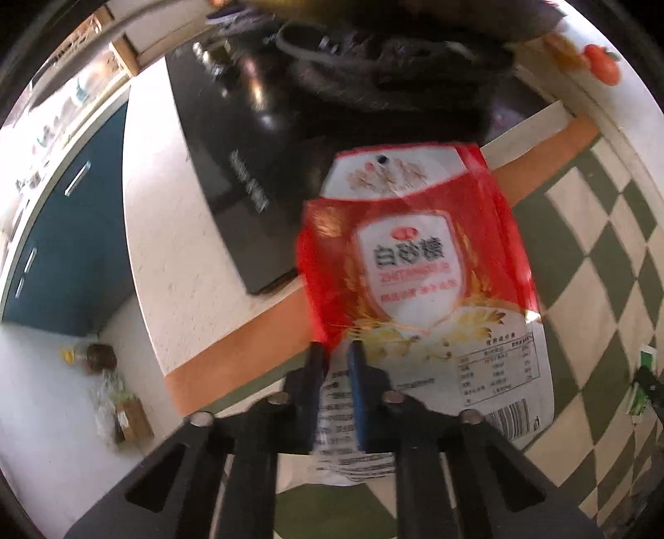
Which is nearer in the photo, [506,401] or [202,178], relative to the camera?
[506,401]

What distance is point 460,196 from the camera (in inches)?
4.90

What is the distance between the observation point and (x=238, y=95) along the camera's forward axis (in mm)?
209

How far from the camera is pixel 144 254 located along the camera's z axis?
171mm

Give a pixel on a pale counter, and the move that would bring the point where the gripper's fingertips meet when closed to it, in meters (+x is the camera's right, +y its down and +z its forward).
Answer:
[157, 231], offset (-0.152, -0.078, 0.045)

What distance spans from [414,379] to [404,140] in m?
0.16

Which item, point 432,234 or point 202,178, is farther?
point 202,178

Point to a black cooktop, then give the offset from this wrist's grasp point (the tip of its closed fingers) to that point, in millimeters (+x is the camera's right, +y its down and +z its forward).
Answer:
[233, 157], offset (-85, -138, 49)

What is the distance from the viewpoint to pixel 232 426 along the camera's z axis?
6.2cm

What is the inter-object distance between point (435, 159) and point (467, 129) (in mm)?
80

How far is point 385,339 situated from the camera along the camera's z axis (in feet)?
0.38

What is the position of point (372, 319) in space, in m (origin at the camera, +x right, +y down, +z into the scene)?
(0.017, 0.017, 0.117)

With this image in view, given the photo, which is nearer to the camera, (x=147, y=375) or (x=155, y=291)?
(x=155, y=291)

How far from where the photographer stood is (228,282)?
153 millimetres

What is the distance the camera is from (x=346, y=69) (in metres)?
0.18

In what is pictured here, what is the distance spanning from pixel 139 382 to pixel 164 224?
4.120ft

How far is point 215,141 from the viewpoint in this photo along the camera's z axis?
19.1 cm

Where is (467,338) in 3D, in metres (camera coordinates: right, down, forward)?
(0.064, 0.027, 0.110)

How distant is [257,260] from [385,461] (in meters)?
0.13
